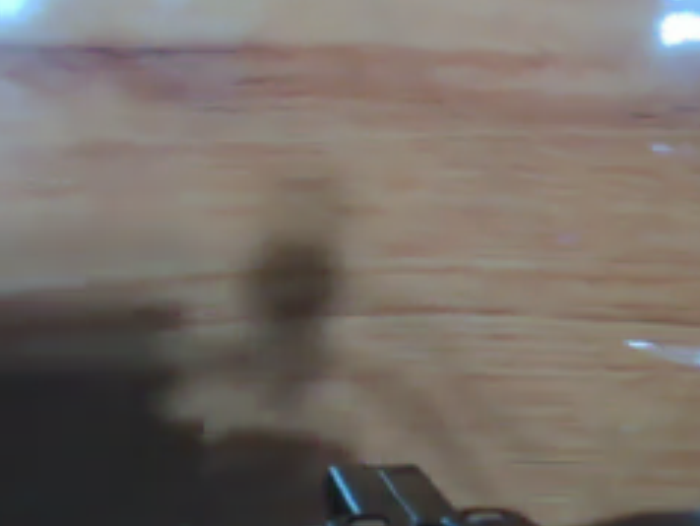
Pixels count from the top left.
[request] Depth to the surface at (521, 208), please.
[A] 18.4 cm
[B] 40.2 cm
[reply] [B] 40.2 cm
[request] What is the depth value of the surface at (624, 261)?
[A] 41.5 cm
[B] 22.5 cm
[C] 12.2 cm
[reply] [A] 41.5 cm
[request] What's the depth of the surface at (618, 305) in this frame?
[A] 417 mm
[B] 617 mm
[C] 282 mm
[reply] [A] 417 mm
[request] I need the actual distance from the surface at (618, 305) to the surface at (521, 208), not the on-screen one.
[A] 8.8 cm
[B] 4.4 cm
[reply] [B] 4.4 cm
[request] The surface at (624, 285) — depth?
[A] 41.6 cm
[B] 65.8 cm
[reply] [A] 41.6 cm
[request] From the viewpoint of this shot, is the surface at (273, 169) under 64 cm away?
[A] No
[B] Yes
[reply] [B] Yes
